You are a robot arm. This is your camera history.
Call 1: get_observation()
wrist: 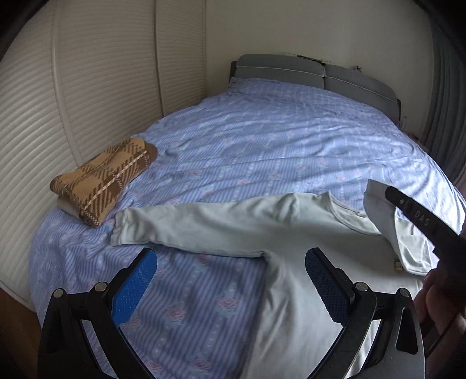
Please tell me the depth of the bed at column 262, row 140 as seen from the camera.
49.1 centimetres

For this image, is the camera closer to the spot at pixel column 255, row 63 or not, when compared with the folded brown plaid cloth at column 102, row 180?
no

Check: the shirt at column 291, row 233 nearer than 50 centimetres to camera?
yes

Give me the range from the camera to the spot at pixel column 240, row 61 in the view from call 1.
147.9 centimetres

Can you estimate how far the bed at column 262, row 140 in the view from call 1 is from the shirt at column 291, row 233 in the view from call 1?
32.1 centimetres

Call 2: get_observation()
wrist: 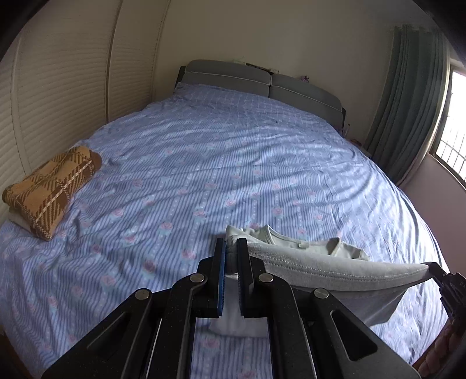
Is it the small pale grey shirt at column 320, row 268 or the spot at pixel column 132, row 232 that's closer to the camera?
the small pale grey shirt at column 320, row 268

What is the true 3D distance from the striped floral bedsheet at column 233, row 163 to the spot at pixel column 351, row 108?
228.2 centimetres

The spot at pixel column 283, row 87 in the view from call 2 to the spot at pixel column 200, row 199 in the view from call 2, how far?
175.8 centimetres

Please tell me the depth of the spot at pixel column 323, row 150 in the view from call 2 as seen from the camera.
78.2 centimetres

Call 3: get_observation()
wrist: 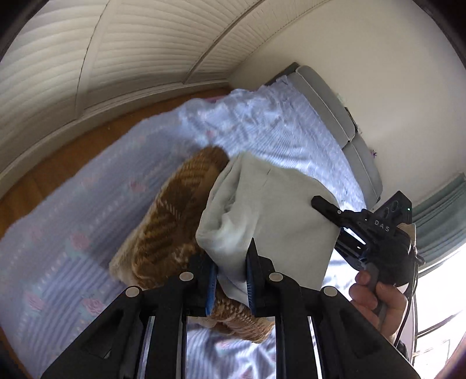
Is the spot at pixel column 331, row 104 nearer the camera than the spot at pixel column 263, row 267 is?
no

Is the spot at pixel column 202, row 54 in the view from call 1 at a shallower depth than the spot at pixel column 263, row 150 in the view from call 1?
no

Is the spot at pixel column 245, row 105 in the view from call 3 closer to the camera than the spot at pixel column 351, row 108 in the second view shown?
yes

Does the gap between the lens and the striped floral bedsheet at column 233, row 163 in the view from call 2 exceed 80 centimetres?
no

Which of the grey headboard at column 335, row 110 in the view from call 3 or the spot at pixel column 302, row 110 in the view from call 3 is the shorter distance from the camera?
the spot at pixel column 302, row 110 in the view from call 3

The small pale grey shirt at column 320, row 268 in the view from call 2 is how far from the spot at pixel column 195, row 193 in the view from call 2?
28.3 centimetres

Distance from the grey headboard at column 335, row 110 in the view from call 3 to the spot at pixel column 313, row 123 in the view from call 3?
57.2 centimetres

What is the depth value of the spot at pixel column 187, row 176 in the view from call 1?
36.9 centimetres

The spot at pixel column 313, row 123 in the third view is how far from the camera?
115.9 centimetres

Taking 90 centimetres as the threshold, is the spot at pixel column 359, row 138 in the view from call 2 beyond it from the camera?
yes

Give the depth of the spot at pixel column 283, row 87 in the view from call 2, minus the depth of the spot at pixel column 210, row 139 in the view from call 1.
103.9 centimetres

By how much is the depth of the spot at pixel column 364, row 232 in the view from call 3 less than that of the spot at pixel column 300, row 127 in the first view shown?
41.2 centimetres

